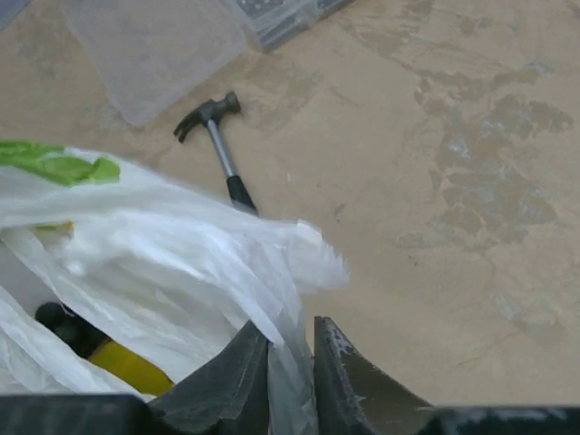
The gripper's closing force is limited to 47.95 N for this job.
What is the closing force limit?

The closing force is limited to 47.95 N.

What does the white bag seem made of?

Thin plastic

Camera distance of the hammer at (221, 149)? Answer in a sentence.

Measured from the camera, the hammer at (221, 149) is 426 millimeters away.

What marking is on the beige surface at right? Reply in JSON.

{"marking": "irregular worn-looking patches"}

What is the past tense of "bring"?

The past tense of "bring" is "brought".

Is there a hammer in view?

Yes, there is.

